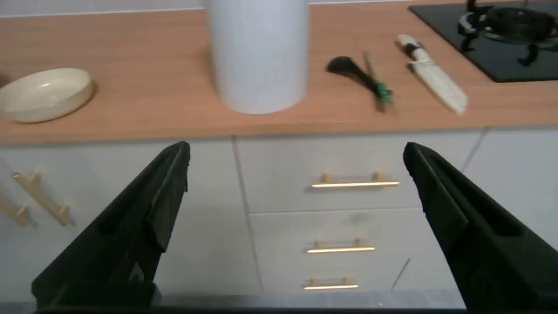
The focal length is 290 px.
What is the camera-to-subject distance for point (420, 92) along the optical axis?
1.366ft

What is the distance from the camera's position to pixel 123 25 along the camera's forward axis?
0.667 meters

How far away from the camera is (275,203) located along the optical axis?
499 mm

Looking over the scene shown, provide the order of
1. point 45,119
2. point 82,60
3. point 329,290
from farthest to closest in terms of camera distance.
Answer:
point 329,290 > point 82,60 > point 45,119

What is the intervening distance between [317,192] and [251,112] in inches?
7.48

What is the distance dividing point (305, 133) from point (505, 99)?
29.1cm

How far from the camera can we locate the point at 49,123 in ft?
1.221

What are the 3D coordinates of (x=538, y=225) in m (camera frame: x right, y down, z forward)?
(0.538, 0.140, 0.591)

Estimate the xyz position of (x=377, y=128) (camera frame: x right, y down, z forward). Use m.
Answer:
(0.129, -0.038, 0.377)

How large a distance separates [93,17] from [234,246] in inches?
26.32

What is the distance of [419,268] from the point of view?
2.301 ft

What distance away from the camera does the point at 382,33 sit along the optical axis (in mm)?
577

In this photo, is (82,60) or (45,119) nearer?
(45,119)

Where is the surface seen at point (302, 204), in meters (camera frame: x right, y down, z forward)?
(0.042, 0.082, 0.503)

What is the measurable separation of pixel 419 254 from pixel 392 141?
0.374 meters

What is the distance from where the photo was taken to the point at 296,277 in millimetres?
716

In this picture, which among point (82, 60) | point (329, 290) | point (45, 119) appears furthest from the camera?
point (329, 290)

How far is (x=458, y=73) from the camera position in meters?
0.456

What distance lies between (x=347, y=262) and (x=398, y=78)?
0.429 metres

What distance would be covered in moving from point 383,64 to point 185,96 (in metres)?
0.326

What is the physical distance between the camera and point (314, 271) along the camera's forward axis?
2.273 ft

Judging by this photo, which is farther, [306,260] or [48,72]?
[306,260]

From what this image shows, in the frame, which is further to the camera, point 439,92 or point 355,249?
point 355,249
